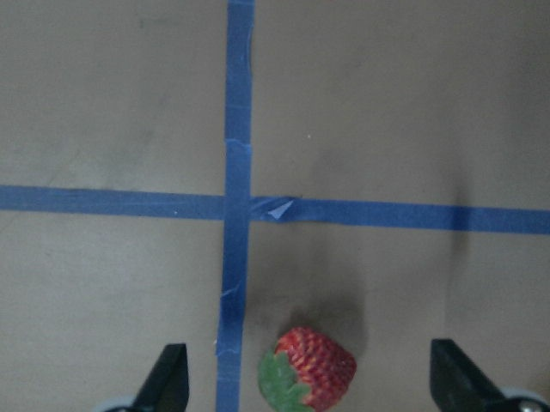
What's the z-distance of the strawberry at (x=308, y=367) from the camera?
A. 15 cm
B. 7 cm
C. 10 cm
A.
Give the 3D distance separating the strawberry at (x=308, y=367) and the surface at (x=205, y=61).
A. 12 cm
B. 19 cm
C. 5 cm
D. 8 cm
A.
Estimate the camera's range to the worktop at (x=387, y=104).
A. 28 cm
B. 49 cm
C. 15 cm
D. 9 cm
C.
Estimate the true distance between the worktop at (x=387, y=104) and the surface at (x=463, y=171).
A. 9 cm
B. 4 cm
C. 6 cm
B.
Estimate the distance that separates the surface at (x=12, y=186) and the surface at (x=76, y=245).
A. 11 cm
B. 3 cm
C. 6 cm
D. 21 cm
B.
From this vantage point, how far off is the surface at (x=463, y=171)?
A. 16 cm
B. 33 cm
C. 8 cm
A.
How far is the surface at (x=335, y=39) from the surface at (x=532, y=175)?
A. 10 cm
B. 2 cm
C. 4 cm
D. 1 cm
A.
